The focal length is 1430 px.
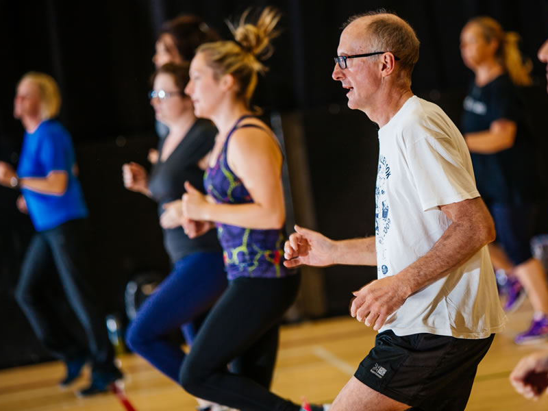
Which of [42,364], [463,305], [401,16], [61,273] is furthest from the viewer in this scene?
[42,364]

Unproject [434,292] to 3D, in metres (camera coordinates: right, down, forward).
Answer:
(0.34, 0.18, 3.00)

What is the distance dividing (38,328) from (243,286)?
3.76 m

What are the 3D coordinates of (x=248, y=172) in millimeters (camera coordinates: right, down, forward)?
(-82, -106, 4563)

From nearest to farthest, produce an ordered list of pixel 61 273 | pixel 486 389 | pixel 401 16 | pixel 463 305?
pixel 463 305, pixel 401 16, pixel 486 389, pixel 61 273

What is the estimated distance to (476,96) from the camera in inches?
337

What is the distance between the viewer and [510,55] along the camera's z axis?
869cm

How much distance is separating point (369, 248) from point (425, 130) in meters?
0.66

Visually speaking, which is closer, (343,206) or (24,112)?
(343,206)

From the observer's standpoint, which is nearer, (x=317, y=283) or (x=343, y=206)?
(x=343, y=206)

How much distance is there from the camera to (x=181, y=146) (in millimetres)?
5796

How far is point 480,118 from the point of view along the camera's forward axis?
27.9 ft

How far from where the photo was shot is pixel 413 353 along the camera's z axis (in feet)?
9.98

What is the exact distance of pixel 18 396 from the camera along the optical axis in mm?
8291

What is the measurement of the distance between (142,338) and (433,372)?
2148 mm

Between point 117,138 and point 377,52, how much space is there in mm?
6891

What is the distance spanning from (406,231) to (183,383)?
5.60ft

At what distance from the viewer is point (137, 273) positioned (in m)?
10.0

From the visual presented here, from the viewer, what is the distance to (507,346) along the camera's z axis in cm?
777

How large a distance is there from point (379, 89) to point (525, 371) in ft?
2.34

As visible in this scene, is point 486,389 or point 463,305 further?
point 486,389

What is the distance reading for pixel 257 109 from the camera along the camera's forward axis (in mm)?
5200

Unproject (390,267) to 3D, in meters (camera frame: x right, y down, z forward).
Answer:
(0.25, 0.13, 3.11)
